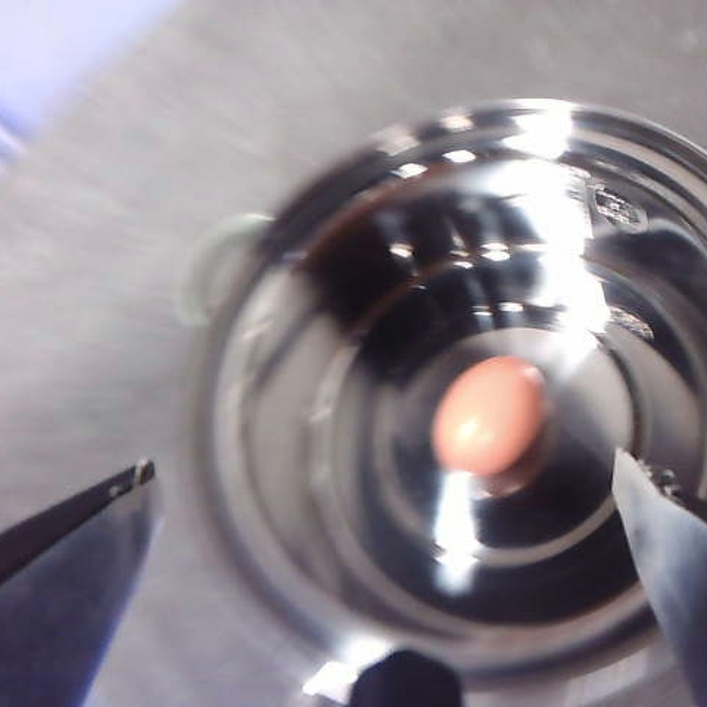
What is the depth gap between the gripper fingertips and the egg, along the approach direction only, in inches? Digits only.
5.5
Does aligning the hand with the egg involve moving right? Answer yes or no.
Yes.
